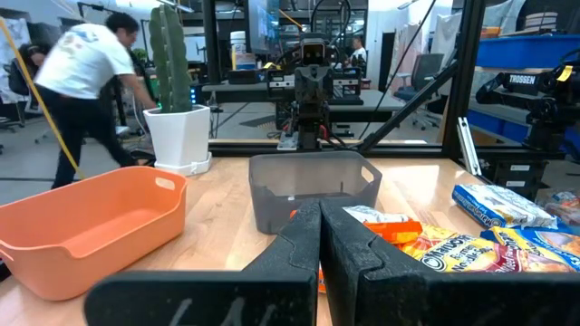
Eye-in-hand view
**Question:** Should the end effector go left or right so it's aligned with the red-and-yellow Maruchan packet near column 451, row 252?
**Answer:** The red-and-yellow Maruchan packet near column 451, row 252? right.

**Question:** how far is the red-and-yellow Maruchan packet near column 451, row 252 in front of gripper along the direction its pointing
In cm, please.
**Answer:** About 13.4 cm along the axis.

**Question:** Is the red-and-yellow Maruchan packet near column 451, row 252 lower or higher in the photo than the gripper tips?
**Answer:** In the photo, the red-and-yellow Maruchan packet near column 451, row 252 appears lower than the gripper tips.

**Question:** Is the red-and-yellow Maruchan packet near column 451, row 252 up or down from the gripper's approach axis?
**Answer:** Move the gripper down.

